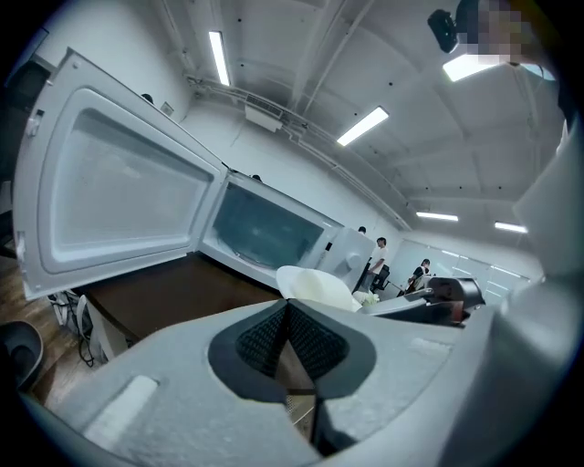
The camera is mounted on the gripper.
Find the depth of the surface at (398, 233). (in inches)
It's about 175.3in away.
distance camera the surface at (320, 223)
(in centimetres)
Roughly 35.6cm from the viewpoint.
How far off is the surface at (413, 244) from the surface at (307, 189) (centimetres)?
I get 427.6cm.
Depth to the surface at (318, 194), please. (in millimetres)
Its depth is about 3750mm.
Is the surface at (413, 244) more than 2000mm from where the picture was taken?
yes
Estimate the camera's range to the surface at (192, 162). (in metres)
I'd say 0.202m.
